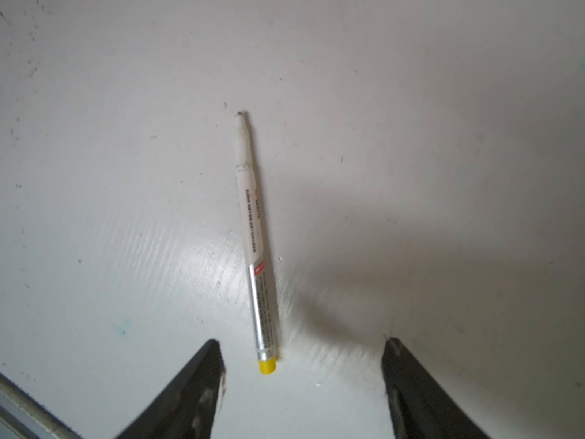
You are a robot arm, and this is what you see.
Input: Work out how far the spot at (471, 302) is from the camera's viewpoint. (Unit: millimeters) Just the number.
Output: 119
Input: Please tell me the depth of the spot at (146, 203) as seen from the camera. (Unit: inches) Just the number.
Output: 6.0
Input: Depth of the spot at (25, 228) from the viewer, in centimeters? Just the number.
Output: 17.0
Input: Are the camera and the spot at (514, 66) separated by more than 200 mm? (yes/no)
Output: no
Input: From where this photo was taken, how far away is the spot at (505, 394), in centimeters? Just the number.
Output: 11.7
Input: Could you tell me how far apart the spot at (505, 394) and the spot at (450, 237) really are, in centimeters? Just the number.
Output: 7.4
